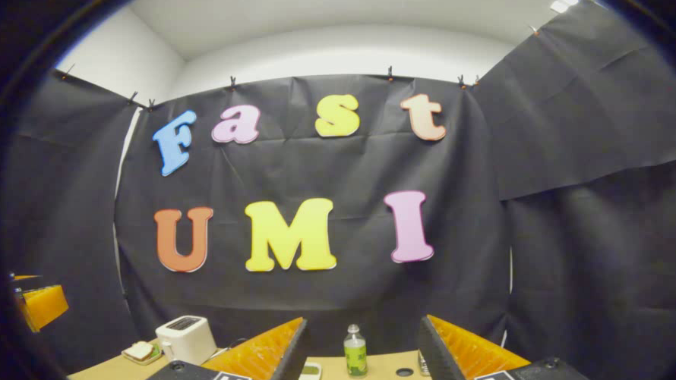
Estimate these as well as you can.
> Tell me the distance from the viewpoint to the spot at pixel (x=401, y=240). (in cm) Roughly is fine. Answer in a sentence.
The spot at pixel (x=401, y=240) lies at roughly 90 cm from the camera.
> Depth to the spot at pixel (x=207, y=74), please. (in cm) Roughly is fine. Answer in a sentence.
From where the picture was taken, the spot at pixel (x=207, y=74) is about 138 cm away.
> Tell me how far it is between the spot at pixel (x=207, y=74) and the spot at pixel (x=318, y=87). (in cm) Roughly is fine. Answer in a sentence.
The vector from the spot at pixel (x=207, y=74) to the spot at pixel (x=318, y=87) has a length of 93 cm.
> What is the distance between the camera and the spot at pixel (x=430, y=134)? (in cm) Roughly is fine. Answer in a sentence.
The distance between the lens and the spot at pixel (x=430, y=134) is 104 cm.
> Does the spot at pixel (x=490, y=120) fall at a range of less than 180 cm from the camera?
Yep
